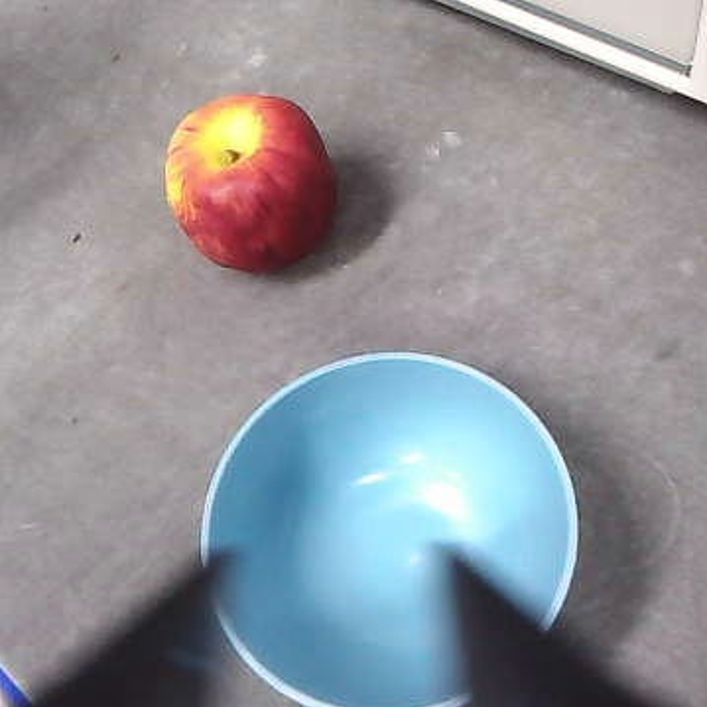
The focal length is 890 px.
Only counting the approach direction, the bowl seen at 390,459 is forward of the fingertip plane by 19.8cm.
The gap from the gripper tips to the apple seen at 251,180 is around 25.6cm.
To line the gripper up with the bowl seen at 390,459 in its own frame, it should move 2.2cm right and 8.7cm down.
